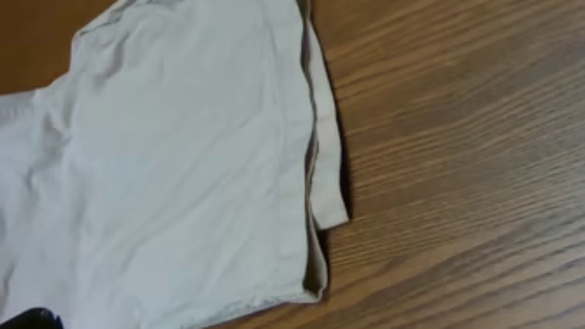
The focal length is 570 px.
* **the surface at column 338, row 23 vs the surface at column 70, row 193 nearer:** The surface at column 338, row 23.
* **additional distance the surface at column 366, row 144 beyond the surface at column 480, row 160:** 5 cm.
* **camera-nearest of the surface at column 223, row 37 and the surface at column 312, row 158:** The surface at column 312, row 158.
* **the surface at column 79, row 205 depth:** 53 cm.
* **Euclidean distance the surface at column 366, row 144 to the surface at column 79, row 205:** 29 cm.
